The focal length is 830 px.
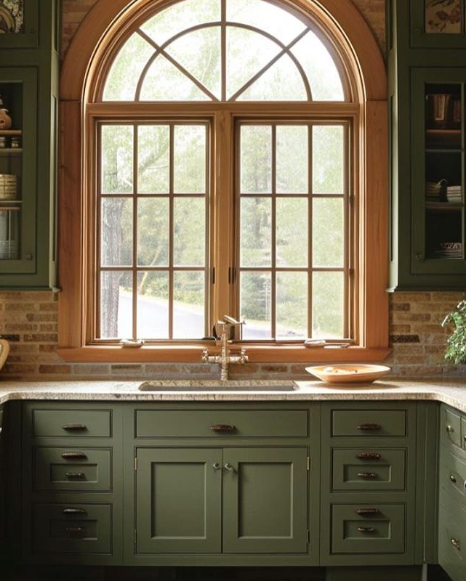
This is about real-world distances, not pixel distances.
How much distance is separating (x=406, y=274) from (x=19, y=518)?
2.12 meters

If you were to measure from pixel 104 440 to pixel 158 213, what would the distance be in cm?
129

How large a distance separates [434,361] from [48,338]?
2.00 meters

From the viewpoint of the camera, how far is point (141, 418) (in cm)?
374

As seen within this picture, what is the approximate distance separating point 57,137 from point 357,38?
1.64 metres

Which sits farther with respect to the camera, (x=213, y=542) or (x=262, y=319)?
(x=262, y=319)

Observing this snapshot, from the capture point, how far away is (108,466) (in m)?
3.74

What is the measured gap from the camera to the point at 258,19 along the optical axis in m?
4.45

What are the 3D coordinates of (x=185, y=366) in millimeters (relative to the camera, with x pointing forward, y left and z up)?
(4323, 249, -393)

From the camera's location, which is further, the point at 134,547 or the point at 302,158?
the point at 302,158

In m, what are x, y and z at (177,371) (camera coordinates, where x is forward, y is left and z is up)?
(4.32, 0.29, -0.42)

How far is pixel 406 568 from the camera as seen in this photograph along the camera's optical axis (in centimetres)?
386

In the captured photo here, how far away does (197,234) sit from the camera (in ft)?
14.5

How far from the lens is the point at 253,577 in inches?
152

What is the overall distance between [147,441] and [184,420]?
0.62 ft

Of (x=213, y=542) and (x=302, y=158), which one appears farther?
(x=302, y=158)

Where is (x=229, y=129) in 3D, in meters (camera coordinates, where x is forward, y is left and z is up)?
(4.37, 0.02, 0.85)

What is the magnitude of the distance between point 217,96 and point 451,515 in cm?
238

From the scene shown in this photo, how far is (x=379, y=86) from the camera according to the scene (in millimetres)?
4308

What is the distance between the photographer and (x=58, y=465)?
374 centimetres

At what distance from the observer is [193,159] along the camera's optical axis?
441cm
